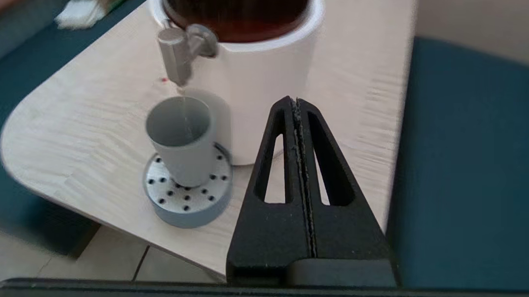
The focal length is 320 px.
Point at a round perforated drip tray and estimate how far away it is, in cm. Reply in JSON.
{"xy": [188, 206], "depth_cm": 40.2}
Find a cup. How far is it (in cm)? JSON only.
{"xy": [179, 119], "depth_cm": 39.3}
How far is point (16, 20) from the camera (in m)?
1.085
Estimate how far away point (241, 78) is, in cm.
35.1
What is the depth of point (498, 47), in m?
1.205
